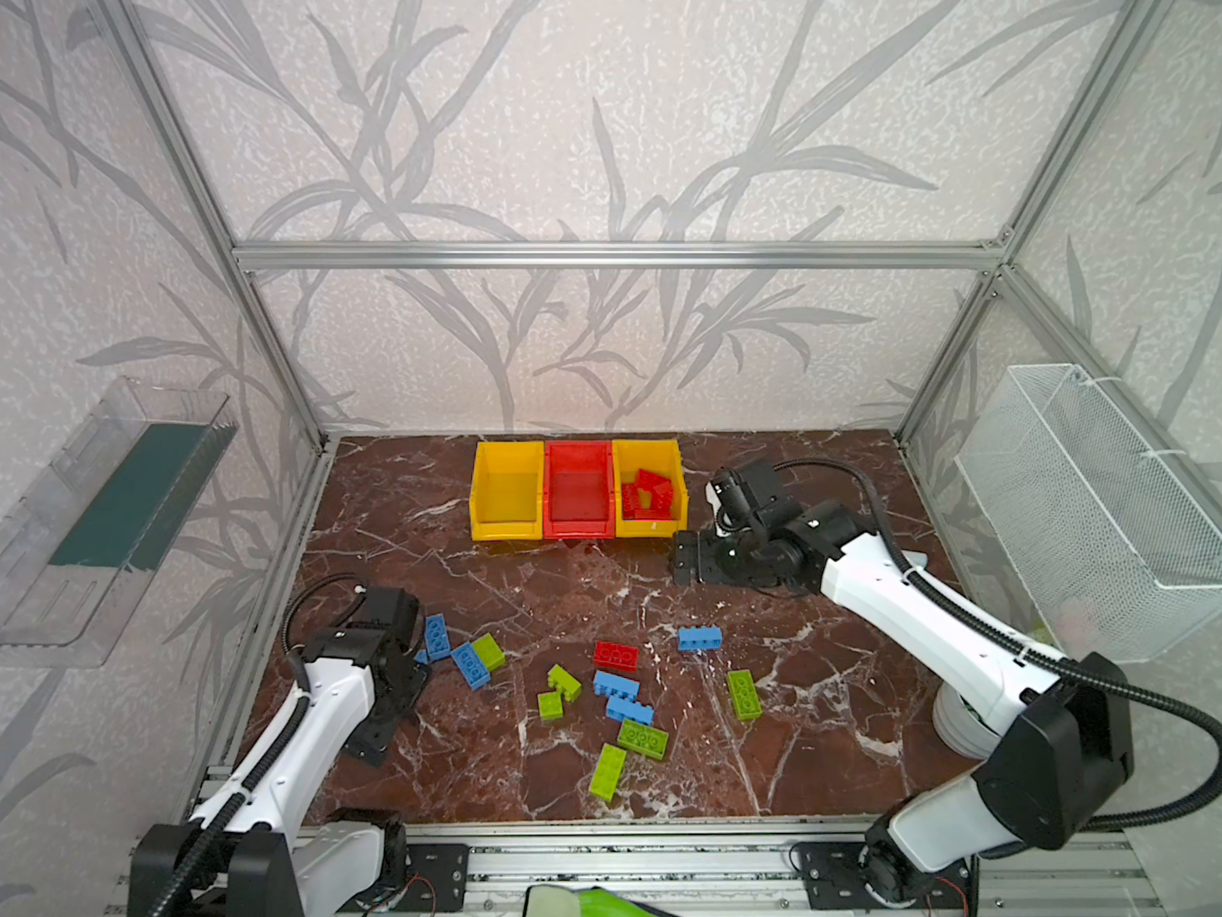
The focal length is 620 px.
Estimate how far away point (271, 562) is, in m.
1.11
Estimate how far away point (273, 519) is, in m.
1.13
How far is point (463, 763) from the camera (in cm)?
84.1
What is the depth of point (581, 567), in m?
1.04
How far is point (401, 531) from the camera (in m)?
1.09
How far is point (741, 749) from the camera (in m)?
0.85
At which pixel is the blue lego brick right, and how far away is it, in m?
(692, 638), 0.932 m
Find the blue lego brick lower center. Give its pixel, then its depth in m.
(618, 707), 0.857 m
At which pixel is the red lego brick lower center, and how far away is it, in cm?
(624, 658), 92.2 cm
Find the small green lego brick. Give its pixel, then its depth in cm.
(549, 706), 87.4 cm
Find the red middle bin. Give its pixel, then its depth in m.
(579, 476), 1.176 m
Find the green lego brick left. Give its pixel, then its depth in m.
(486, 648), 0.930 m
